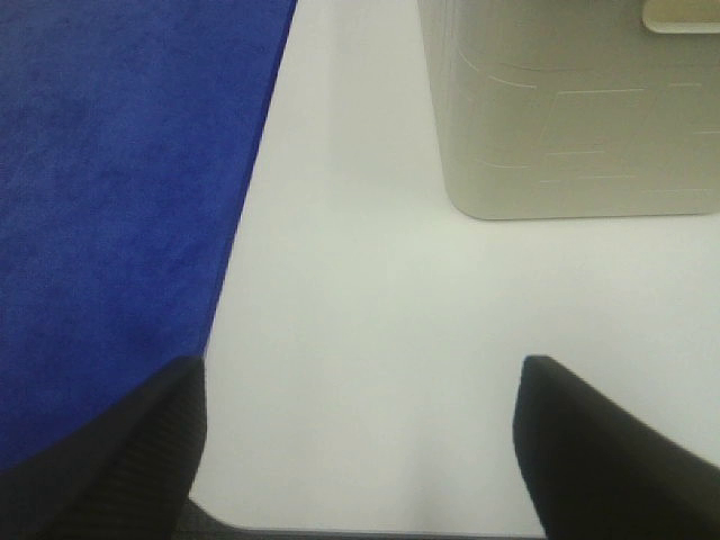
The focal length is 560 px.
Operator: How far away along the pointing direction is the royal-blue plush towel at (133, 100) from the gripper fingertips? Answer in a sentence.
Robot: Along the gripper's pointing direction, the royal-blue plush towel at (133, 100) lies ahead of the fingertips by 0.404 metres.
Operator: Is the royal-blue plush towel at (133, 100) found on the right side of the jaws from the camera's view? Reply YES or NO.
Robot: NO
